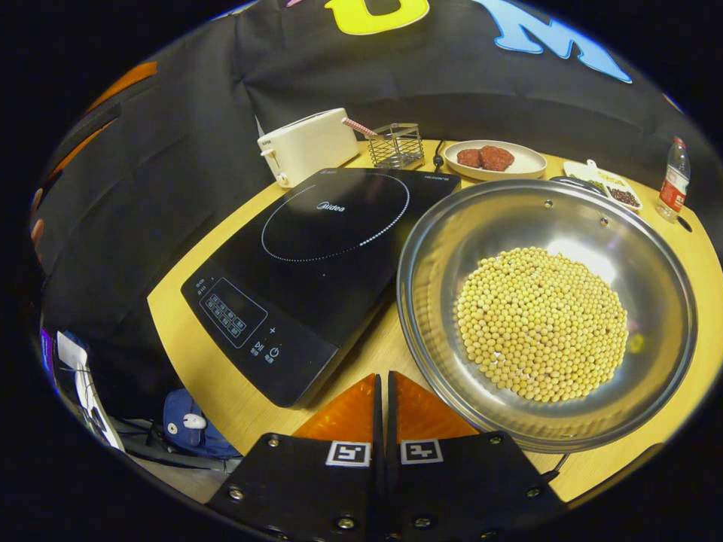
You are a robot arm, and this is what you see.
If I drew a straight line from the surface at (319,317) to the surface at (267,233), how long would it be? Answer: Somewhere around 16.0 centimetres.
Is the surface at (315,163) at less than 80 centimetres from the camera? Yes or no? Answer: Yes.
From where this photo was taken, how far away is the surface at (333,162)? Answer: Approximately 50.0 centimetres.
